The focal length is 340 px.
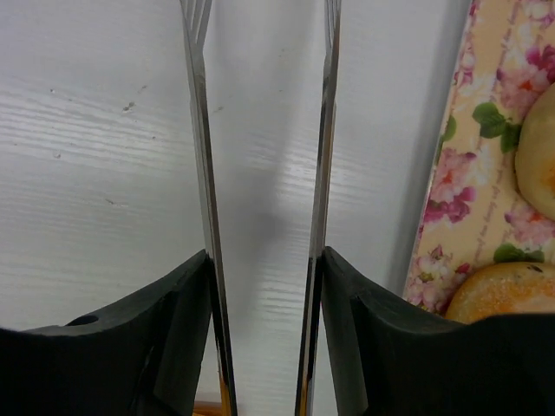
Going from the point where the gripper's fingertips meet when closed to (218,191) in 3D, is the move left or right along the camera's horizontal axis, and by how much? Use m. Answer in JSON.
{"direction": "left", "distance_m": 0.027}

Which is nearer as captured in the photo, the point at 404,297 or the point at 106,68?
the point at 106,68

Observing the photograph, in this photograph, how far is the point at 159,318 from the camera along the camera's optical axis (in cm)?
8.1

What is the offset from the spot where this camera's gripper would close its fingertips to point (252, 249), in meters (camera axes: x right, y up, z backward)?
(-0.010, -0.003, -0.045)

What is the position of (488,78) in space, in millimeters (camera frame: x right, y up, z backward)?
(119, 75, -193)

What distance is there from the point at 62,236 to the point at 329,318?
146 mm

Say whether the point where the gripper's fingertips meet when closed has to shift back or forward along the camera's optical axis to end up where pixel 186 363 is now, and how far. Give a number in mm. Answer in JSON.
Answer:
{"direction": "back", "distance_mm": 52}

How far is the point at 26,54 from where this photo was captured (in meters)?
0.16

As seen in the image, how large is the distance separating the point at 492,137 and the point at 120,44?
0.21 metres

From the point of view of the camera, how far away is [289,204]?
0.19m

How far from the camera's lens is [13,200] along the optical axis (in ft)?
0.56

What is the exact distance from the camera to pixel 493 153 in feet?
0.66

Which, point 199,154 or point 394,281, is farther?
point 394,281

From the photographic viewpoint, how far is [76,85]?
167 millimetres

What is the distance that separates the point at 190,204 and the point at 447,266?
15.8 centimetres

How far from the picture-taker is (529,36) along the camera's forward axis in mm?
192

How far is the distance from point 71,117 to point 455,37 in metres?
0.21

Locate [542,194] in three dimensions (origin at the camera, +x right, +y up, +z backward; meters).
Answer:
(0.146, 0.009, -0.188)

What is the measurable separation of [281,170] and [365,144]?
5.0cm

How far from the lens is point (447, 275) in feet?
0.69

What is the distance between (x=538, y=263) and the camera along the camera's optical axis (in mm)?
201

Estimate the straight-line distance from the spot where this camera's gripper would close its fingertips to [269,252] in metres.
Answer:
0.05

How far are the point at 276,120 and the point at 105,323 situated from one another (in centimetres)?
13.9

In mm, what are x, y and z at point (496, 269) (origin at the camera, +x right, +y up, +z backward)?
(129, -35, -201)

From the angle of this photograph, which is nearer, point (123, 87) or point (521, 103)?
point (123, 87)
